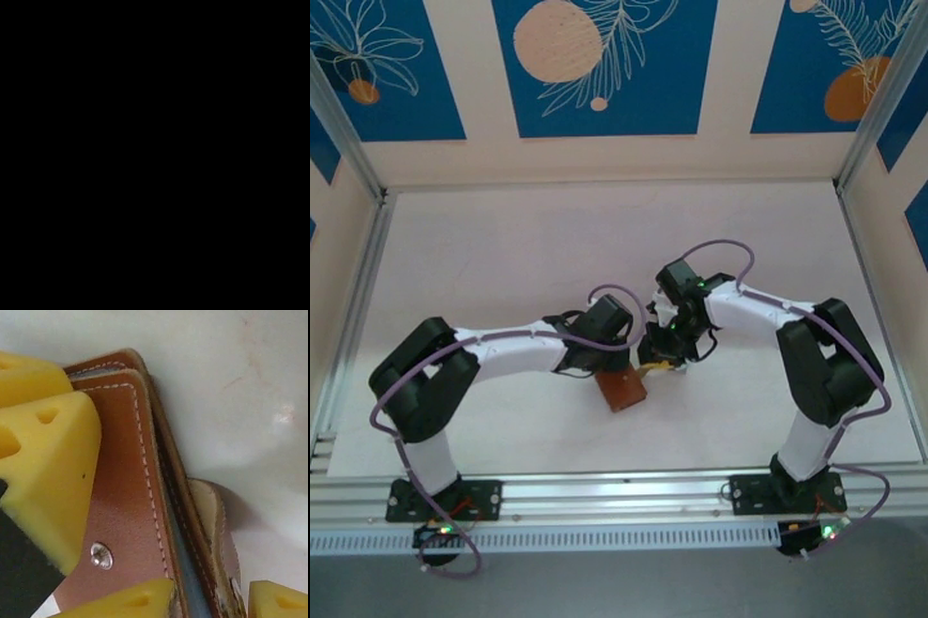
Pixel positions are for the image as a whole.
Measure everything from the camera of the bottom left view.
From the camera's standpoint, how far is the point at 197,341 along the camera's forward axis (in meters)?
0.10

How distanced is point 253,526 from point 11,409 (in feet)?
0.24

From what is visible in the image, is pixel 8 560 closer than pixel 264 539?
Yes

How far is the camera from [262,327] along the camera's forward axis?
0.09m

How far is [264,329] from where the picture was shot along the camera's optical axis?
0.09m

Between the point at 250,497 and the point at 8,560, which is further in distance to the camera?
the point at 250,497

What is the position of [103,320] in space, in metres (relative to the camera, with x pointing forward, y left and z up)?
(0.117, 0.014, 0.040)

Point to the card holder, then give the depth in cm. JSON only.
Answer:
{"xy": [129, 492], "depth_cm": 11.6}

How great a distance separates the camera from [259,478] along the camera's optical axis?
111 millimetres

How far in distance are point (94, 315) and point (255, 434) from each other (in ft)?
0.18

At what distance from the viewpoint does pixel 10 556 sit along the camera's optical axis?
0.09m

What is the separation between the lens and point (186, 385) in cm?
11.0

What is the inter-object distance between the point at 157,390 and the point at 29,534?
0.05 metres

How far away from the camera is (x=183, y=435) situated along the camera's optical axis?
0.12 metres

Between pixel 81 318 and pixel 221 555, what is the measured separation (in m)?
0.08

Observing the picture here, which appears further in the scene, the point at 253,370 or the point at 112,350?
the point at 112,350

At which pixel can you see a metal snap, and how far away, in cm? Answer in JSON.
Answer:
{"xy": [101, 556], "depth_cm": 13.3}

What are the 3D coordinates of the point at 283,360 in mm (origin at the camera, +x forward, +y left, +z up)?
(90, -29, 23)

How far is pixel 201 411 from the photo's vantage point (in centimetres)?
11.1
